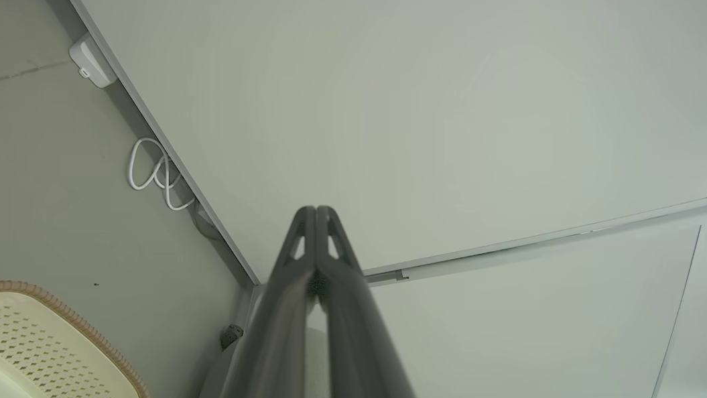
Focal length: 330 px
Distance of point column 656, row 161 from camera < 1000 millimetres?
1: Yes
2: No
1

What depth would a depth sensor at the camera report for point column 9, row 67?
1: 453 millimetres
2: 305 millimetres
1

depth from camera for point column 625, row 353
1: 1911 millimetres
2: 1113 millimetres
2

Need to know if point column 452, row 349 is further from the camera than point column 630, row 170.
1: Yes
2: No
1

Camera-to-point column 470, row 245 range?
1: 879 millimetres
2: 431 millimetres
1

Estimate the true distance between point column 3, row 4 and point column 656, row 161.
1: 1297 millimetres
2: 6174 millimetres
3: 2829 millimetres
1

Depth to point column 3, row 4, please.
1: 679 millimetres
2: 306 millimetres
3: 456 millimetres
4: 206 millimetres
3

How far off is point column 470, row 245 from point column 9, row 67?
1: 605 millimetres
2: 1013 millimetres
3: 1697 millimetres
2

